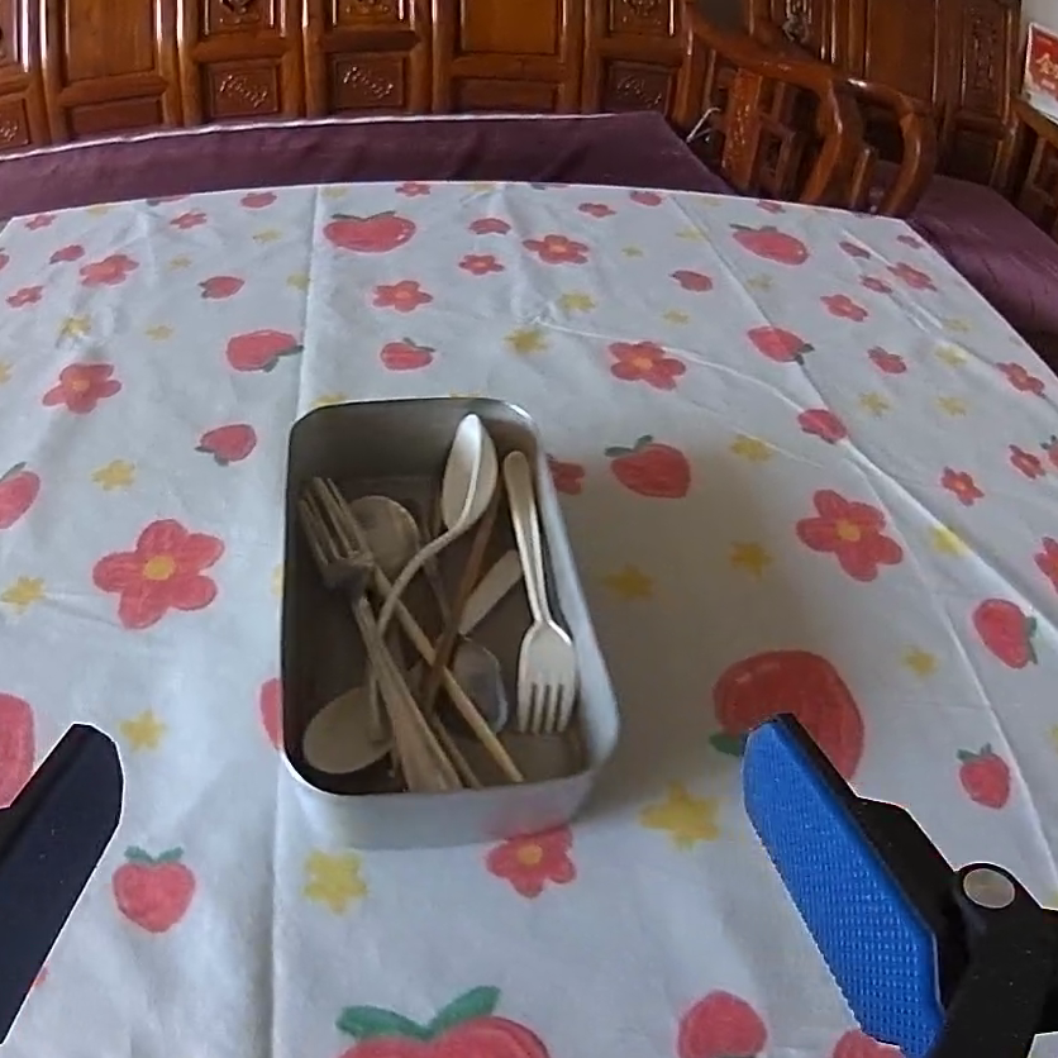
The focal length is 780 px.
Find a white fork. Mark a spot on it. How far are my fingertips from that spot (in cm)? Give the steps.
Where the fingertips would meet: at (432, 712), depth ≈ 13.1 cm
White fork: at (544, 690), depth ≈ 32.1 cm
Ahead = object depth − fingertip depth = 32.1 − 13.1 = 19.0 cm
Right of the fingertips ≈ 4.7 cm
Down from the fingertips ≈ 4.2 cm
Straight-line distance = √(ahead² + right² + down²) = √(19.0² + 4.7² + 4.2²) = 20.0 cm
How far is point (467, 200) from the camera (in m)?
0.699
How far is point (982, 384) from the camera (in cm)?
53.5
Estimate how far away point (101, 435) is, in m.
0.453
